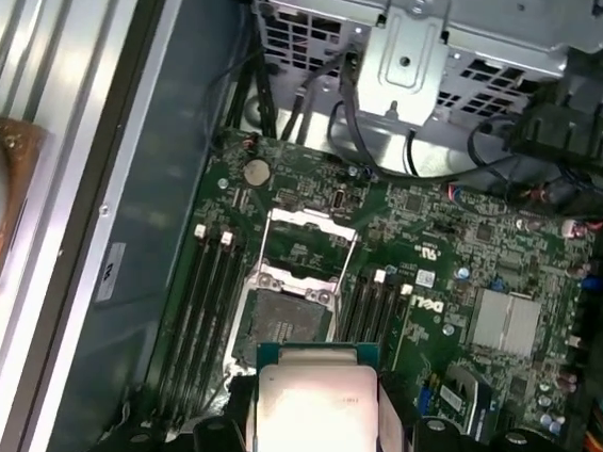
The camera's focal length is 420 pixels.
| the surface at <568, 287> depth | 32.5 cm |
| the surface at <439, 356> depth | 32.0 cm |
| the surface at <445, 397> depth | 28.0 cm |
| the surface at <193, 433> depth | 10.4 cm |
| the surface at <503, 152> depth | 34.7 cm |
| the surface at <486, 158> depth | 34.6 cm |
